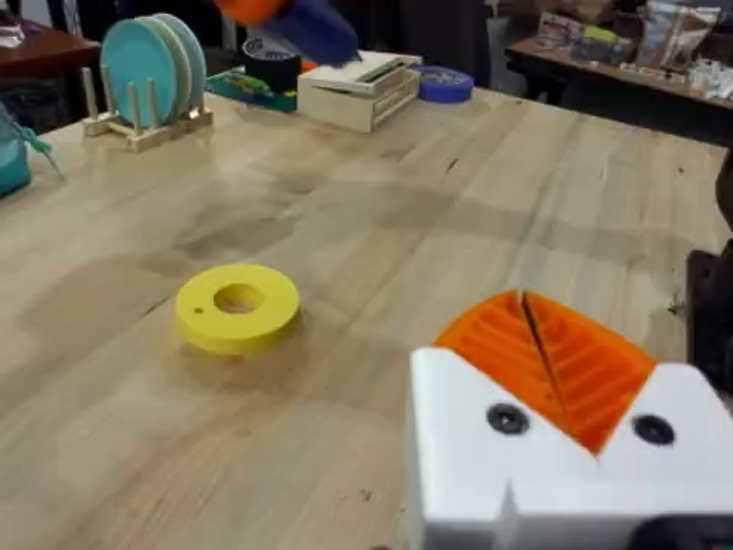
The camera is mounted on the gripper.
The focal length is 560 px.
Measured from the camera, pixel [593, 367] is 133 mm away.
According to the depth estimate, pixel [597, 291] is 492 mm from the camera.
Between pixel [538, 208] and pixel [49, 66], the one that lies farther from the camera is pixel [49, 66].
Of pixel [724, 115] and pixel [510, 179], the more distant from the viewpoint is pixel [724, 115].
